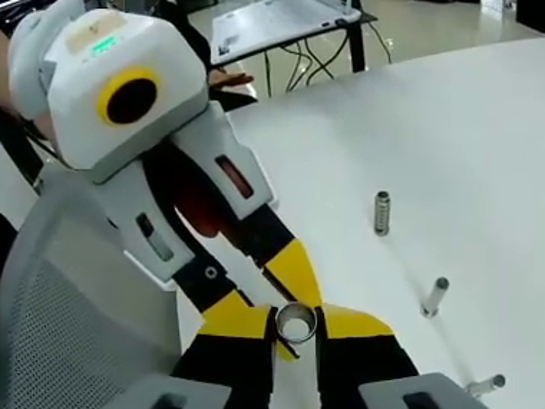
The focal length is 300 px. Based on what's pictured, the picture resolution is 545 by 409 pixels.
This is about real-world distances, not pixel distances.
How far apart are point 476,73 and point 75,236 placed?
0.745 meters

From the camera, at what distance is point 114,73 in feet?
0.282

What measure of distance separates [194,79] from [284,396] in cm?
25.0

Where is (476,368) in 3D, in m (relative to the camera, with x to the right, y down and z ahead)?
(0.173, 0.149, 0.192)

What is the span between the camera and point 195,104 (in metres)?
0.122

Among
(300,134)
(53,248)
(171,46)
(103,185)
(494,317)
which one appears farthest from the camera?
(300,134)

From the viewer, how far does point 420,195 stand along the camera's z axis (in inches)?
13.15

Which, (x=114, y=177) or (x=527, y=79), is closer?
(x=114, y=177)

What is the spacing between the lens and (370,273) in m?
0.289

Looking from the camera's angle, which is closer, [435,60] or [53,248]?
[53,248]

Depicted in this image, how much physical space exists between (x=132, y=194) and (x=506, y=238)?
0.350 meters

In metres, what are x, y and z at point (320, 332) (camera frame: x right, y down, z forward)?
(0.015, 0.043, 0.094)

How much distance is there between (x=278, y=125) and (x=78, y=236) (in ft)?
1.180

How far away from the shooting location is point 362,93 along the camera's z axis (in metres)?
0.518

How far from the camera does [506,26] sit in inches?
93.74

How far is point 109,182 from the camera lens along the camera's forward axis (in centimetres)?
13.0

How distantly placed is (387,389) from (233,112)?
0.574m

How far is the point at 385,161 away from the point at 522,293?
249mm

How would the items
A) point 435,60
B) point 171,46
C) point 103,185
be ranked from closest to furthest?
point 171,46 → point 103,185 → point 435,60

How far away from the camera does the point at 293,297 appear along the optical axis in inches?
5.47

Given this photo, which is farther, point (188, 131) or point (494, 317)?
point (494, 317)

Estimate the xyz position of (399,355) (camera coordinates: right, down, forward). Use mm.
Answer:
(35, 43, 73)

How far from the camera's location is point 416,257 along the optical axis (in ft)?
0.934
